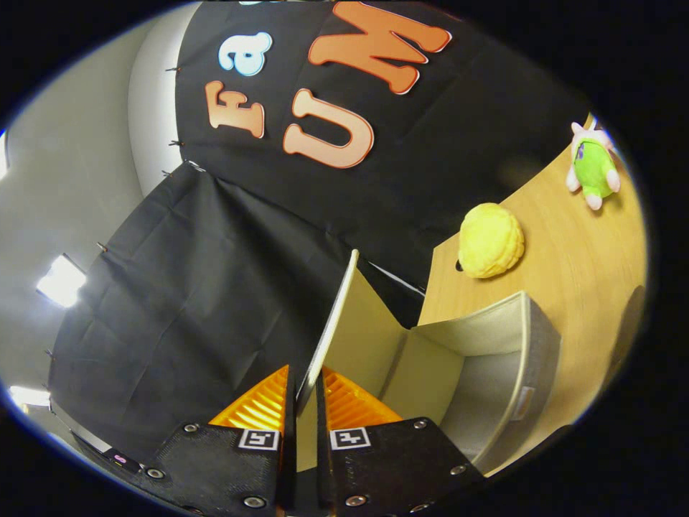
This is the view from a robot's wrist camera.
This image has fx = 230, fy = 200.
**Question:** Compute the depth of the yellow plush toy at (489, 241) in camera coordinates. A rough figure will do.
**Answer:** 39 centimetres

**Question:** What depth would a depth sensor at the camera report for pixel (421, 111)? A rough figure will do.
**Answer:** 50 centimetres

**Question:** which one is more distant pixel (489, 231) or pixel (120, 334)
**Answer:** pixel (120, 334)

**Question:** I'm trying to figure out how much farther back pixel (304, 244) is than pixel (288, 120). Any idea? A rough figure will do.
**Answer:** 28 centimetres

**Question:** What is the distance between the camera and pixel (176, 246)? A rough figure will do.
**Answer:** 83 centimetres

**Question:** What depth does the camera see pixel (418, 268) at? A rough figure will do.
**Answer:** 104 centimetres

